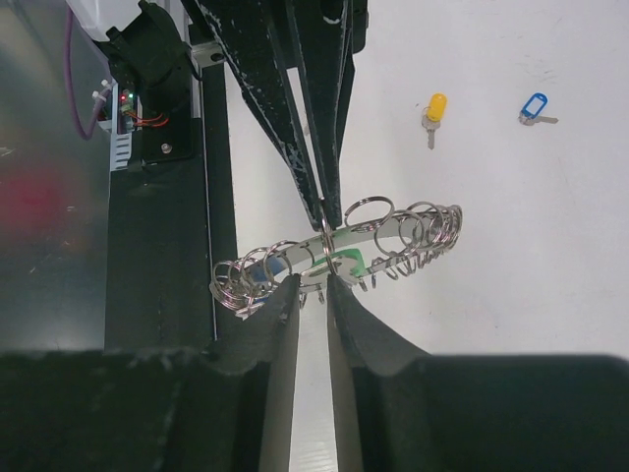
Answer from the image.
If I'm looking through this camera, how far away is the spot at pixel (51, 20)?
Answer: Looking through the camera, the spot at pixel (51, 20) is about 0.607 m away.
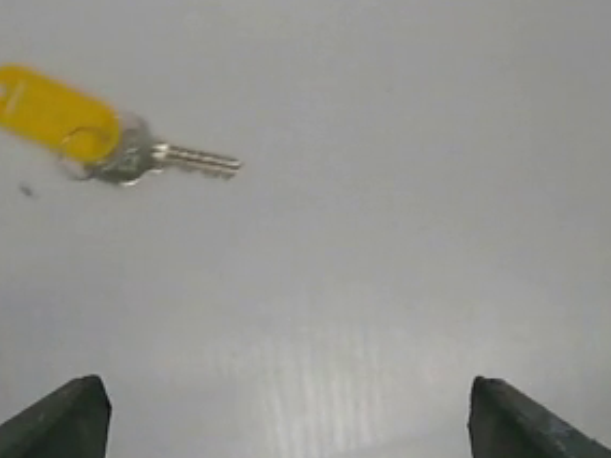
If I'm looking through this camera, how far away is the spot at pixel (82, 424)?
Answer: Looking through the camera, the spot at pixel (82, 424) is about 0.129 m away.
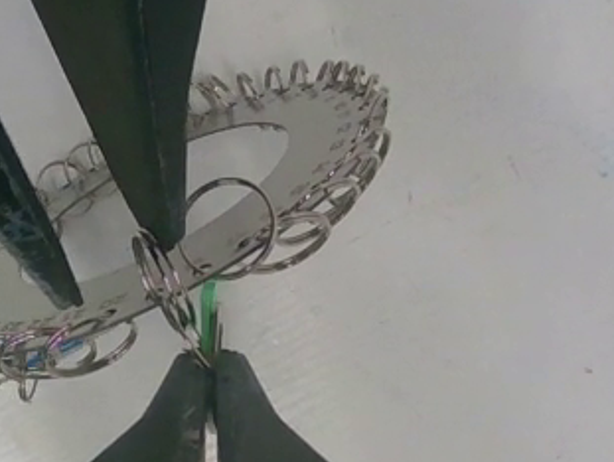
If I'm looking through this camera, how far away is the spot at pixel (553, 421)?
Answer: Looking through the camera, the spot at pixel (553, 421) is about 0.312 m away.
